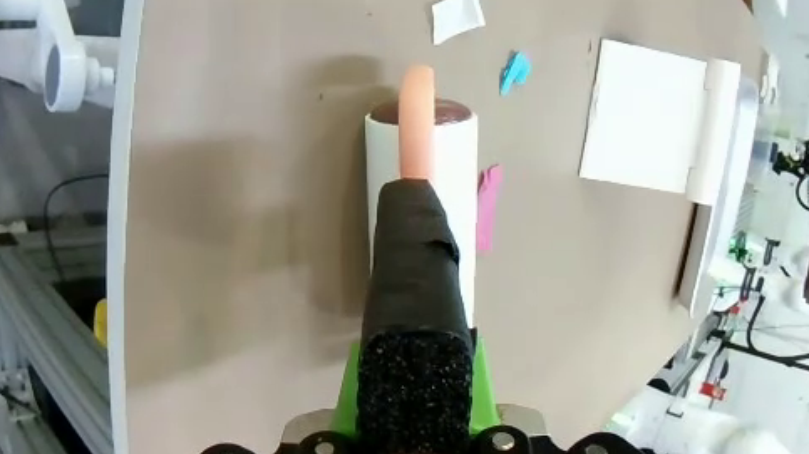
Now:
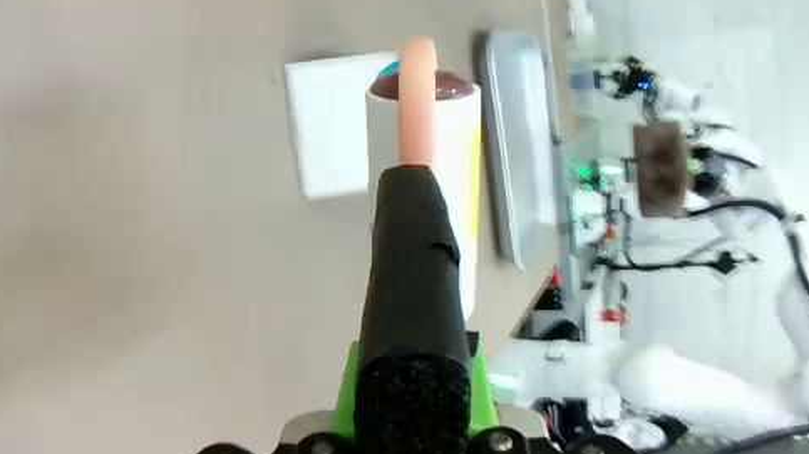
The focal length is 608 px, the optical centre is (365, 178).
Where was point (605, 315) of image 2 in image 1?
[705, 388]
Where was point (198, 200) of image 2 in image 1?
[508, 144]
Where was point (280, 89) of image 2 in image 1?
[593, 61]
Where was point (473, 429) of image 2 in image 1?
on the gripper
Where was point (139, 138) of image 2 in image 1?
[483, 60]
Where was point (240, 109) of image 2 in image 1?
[560, 67]
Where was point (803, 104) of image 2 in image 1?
out of view
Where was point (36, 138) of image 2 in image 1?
[401, 19]
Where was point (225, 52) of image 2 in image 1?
[563, 5]
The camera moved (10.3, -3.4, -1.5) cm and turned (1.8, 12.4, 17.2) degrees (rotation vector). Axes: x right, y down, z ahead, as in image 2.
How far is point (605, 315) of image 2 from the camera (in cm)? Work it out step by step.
In image 1: (705, 388)
Lens distortion: too large to triangulate
Depth by eye ≈ 233.5 cm
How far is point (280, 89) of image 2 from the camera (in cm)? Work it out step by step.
In image 1: (593, 61)
Lens distortion: too large to triangulate
Depth by eye ≈ 44.1 cm
